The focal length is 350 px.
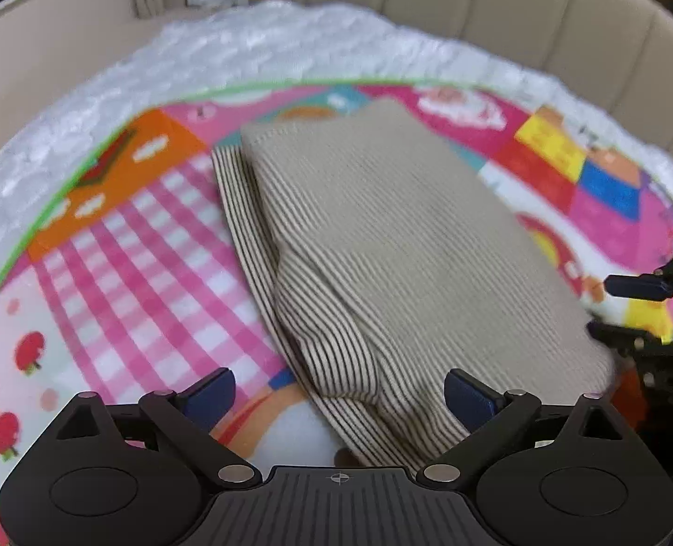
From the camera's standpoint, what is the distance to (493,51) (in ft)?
1.823

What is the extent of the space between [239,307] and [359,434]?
10.0 centimetres

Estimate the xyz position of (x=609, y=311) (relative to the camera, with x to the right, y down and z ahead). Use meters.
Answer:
(0.229, 0.030, 0.227)

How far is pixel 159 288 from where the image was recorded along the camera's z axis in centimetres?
20.1

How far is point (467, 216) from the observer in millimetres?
210

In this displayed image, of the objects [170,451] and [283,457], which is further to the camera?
[283,457]

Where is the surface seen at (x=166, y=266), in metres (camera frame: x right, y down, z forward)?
(-0.112, -0.005, 0.212)

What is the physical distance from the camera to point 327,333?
16.6 cm

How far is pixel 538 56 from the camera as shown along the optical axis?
515mm

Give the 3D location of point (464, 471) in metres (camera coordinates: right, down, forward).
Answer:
(0.025, 0.038, 0.056)

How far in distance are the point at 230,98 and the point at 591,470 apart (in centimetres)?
39.3

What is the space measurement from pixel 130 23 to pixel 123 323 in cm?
148.1

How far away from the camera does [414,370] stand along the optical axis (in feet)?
0.521

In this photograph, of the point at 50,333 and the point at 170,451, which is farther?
the point at 50,333

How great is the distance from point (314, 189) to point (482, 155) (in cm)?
20.5

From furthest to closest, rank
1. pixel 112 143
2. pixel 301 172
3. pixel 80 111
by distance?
pixel 80 111 → pixel 112 143 → pixel 301 172

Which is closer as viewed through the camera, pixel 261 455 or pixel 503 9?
pixel 261 455

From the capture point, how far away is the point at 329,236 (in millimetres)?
188

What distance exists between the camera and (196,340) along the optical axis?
0.604 ft

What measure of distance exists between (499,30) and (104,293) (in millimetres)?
762

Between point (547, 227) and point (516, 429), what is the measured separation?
0.852 ft

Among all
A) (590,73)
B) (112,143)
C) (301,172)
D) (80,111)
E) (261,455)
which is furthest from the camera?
(590,73)

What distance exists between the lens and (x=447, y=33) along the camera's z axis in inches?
22.49
